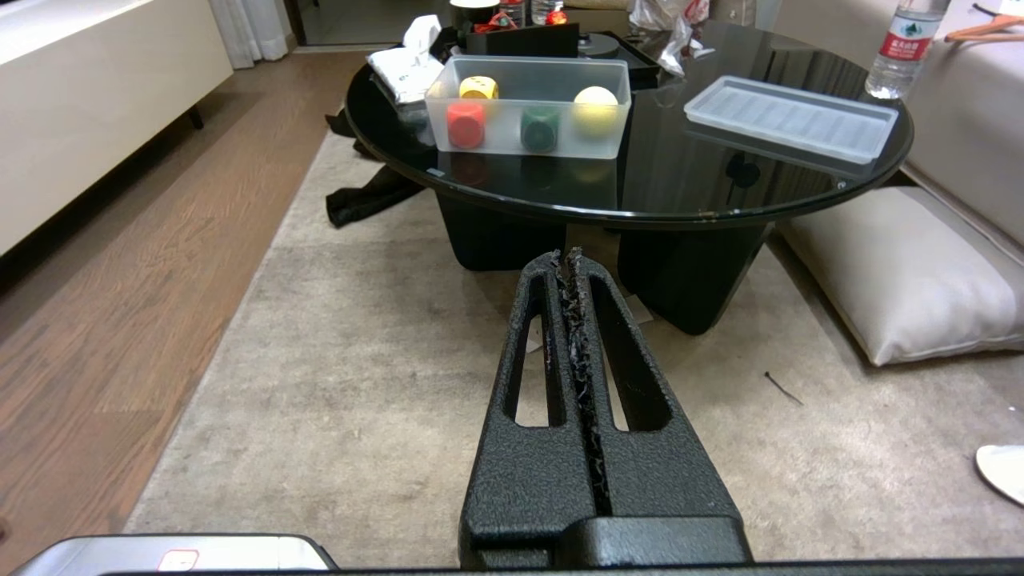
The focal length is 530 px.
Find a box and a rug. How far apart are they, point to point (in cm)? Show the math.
Box: at (531, 117), depth ≈ 65.1 cm
Rug: at (322, 449), depth ≈ 82.8 cm
Offset in the image plane ≈ 57.1 cm
Depth offset = 82.8 - 65.1 = 17.7 cm
Total distance = sqrt(offset in the image plane^2 + depth offset^2) = sqrt(57.1^2 + 17.7^2) = 59.8 cm
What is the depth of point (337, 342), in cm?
100.7
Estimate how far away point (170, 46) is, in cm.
155.0
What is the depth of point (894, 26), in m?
0.774
